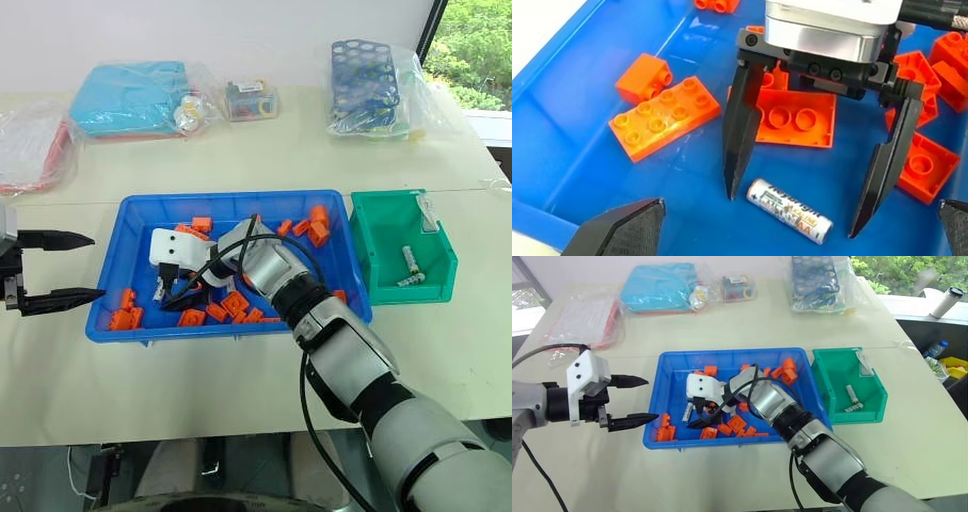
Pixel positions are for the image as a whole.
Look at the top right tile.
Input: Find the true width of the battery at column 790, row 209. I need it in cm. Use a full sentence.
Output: The battery at column 790, row 209 is approximately 1.3 centimeters in width.
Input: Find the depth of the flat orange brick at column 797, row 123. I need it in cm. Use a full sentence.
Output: Measured from the camera, the flat orange brick at column 797, row 123 is 22.2 centimeters away.
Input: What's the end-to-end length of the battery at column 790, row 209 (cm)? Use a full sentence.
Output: The estimate for the length of the battery at column 790, row 209 is 4.6 centimeters.
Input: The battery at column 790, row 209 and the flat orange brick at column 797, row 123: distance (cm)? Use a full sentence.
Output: Measured in 3D, the distance from the battery at column 790, row 209 to the flat orange brick at column 797, row 123 is 5.1 centimeters.
